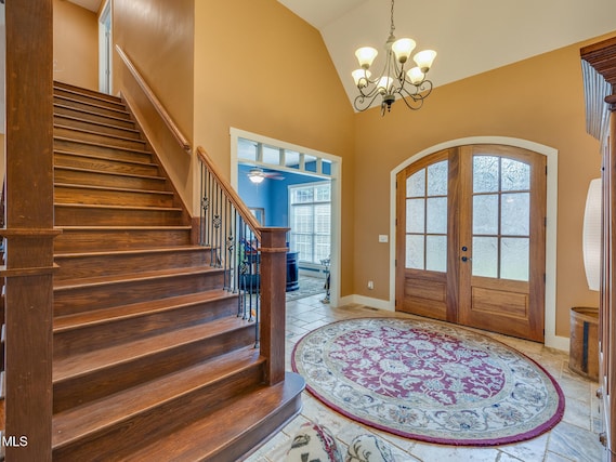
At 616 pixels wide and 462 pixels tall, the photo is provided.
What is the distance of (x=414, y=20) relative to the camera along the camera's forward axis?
374 centimetres

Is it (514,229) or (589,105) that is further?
(514,229)

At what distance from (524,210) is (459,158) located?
102cm

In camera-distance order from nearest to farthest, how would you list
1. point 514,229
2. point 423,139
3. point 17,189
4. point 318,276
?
point 17,189 → point 514,229 → point 423,139 → point 318,276

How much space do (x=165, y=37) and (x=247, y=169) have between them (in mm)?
5090

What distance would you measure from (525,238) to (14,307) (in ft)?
14.4

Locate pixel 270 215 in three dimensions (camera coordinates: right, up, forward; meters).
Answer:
(-1.16, 0.47, 9.49)

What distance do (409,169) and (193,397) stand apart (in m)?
3.99

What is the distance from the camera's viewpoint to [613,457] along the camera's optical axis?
4.19ft

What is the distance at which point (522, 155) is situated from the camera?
139 inches

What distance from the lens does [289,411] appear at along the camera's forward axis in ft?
6.89

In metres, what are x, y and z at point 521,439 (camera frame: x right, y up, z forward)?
(1.36, -1.33, 1.88)

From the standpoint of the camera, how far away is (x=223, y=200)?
3354 millimetres

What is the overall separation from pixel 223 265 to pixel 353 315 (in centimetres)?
225

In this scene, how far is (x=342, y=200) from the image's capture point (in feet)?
16.3

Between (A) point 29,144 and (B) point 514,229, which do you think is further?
(B) point 514,229

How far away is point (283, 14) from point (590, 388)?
5.23 metres

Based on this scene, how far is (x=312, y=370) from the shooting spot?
9.16ft

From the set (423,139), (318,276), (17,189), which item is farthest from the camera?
(318,276)

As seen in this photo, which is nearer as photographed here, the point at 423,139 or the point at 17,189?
the point at 17,189

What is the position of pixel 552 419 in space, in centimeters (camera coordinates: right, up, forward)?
(172, -132, 207)

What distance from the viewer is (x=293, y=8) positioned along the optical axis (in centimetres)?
411

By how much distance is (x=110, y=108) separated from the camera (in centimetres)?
444
